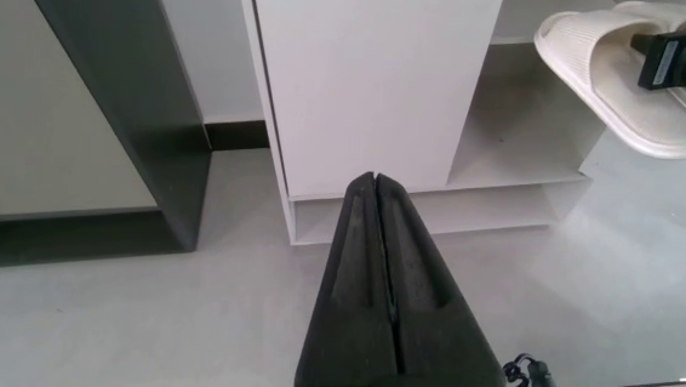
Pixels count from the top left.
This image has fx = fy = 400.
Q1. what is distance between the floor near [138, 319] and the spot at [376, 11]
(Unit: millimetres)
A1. 441 millimetres

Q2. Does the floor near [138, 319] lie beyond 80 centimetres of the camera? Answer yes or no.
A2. No

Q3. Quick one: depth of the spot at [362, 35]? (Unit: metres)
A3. 0.313 metres

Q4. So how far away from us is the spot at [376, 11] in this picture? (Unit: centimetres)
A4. 29.9 centimetres

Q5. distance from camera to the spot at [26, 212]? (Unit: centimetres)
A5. 43.7 centimetres

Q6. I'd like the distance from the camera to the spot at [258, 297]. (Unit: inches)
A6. 19.7 inches

